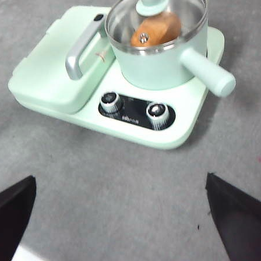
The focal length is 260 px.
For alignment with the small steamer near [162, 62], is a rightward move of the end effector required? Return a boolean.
true
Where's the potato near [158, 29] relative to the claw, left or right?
right
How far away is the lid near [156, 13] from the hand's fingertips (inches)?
12.6 in
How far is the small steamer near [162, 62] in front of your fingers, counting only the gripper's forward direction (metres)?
0.280 m
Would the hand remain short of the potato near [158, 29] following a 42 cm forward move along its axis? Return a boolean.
false
